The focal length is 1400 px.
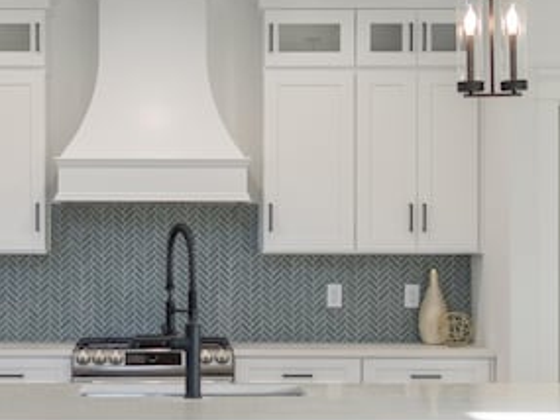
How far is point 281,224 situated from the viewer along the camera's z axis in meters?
6.81

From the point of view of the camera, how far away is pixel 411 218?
6848 millimetres

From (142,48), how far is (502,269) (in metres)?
1.99

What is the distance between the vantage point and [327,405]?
13.5ft

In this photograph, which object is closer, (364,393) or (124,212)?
(364,393)

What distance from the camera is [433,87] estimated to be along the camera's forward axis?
6858 mm

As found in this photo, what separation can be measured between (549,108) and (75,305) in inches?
99.7

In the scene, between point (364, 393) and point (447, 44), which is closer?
point (364, 393)

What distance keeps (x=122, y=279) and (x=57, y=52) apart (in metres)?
1.20

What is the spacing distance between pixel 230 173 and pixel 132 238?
2.57 ft

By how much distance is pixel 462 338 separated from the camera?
7006 millimetres

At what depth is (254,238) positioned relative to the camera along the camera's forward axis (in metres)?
7.18

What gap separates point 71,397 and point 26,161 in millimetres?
2623

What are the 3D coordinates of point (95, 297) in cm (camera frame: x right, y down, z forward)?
(-94, 45, 711)

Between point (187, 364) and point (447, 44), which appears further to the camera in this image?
point (447, 44)

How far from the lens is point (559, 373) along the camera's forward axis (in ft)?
21.6

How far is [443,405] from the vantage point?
4.10m

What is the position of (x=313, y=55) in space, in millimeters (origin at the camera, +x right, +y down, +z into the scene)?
(159, -745, 6823)

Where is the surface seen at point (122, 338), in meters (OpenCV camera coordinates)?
(-0.77, 0.63, 6.85)

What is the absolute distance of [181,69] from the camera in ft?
22.0

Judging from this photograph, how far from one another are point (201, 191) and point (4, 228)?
98cm
